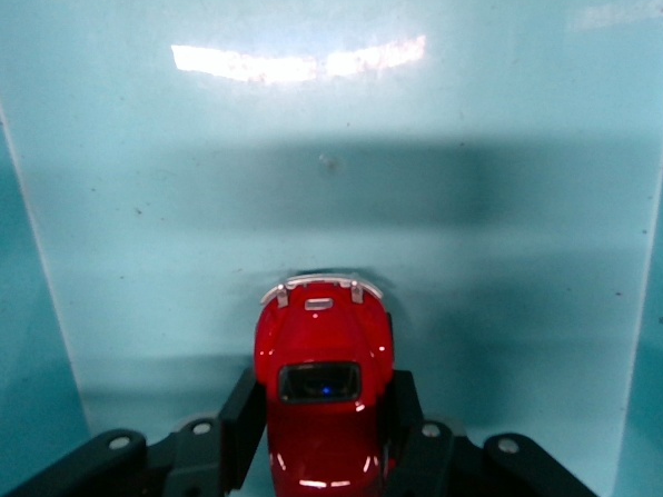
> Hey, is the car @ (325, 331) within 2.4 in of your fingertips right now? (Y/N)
Y
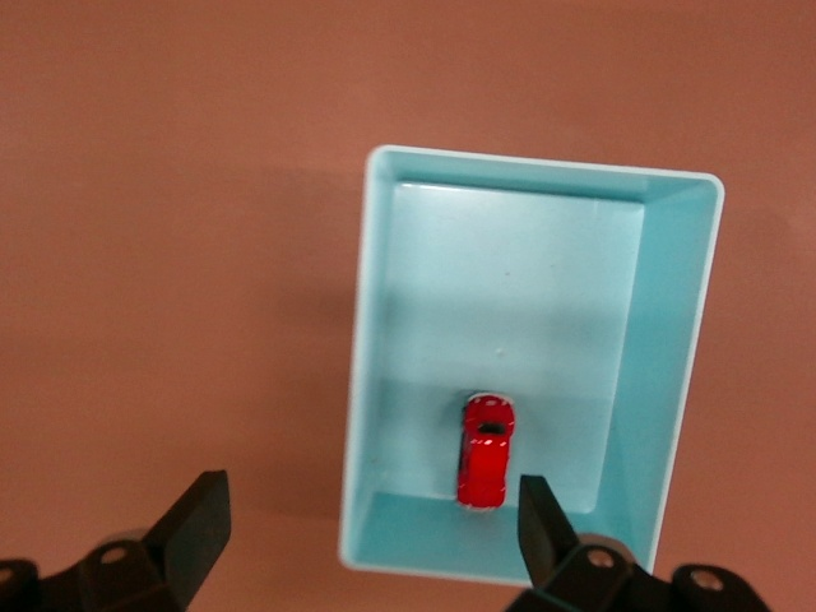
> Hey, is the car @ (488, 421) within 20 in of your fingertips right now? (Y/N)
Y
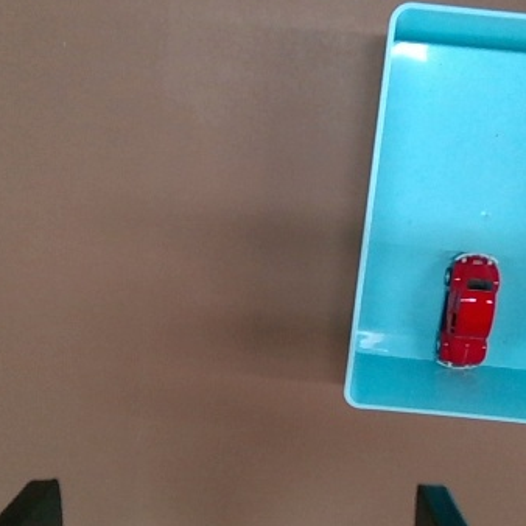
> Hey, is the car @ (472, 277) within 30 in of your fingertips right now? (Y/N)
Y
